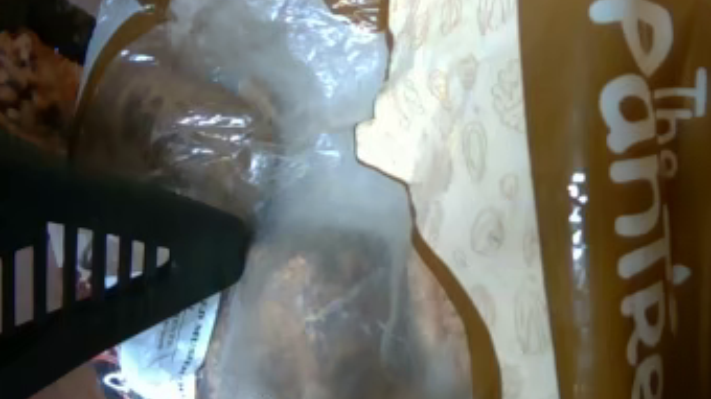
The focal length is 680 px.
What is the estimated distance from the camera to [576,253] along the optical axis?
75 mm

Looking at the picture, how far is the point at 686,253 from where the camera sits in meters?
0.08

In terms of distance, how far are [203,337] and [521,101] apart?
8.9 cm

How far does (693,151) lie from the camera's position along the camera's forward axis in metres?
0.08

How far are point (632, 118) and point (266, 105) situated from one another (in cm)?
7.9

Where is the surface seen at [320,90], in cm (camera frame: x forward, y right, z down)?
(12.6, -0.6, -2.0)

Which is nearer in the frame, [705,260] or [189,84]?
[705,260]

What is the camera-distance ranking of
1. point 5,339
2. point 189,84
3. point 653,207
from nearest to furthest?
1. point 653,207
2. point 5,339
3. point 189,84

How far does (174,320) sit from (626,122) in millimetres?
108

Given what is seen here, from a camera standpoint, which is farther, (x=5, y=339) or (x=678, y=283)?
(x=5, y=339)

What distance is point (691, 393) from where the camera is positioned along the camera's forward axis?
81 mm

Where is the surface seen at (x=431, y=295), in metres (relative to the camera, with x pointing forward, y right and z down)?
(0.096, 0.011, 0.014)

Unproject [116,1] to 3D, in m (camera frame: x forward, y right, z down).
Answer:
(0.152, -0.049, -0.042)

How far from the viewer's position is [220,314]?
0.14 metres

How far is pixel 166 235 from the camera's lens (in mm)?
127

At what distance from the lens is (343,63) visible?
0.402 feet

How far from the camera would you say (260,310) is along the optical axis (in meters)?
0.13

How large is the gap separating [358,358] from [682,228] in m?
0.06

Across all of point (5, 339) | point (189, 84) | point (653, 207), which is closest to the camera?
point (653, 207)

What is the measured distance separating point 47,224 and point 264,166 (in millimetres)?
38

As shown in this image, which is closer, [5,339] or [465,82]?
[465,82]

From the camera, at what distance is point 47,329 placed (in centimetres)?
12.1
